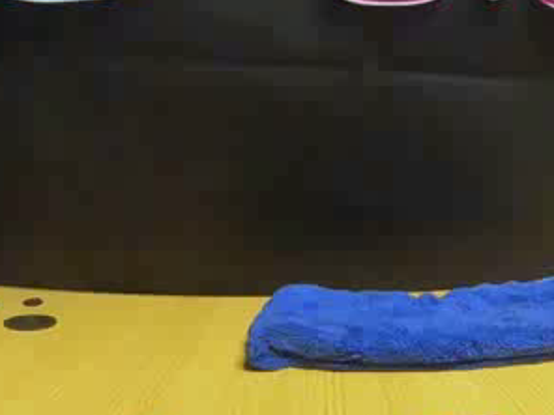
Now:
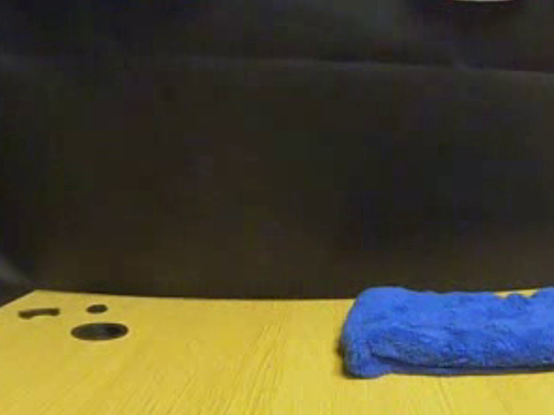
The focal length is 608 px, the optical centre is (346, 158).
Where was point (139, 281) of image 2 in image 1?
[77, 277]
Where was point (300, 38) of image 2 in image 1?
[215, 44]
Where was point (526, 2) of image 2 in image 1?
[437, 7]
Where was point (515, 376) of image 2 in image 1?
[408, 372]
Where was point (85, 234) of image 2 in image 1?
[19, 232]
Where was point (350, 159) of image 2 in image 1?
[265, 161]
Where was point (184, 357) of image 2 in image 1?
[104, 349]
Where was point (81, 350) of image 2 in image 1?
[9, 339]
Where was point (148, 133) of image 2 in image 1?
[75, 136]
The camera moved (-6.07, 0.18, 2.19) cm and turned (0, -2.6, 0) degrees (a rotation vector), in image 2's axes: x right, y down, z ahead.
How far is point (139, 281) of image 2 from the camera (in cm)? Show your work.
Same point in image 1: (77, 277)
Lens distortion: too large to triangulate
Depth by eye ≈ 63.3 cm
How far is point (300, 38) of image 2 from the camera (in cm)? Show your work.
Same point in image 1: (215, 44)
Lens distortion: too large to triangulate
Depth by eye ≈ 57.9 cm
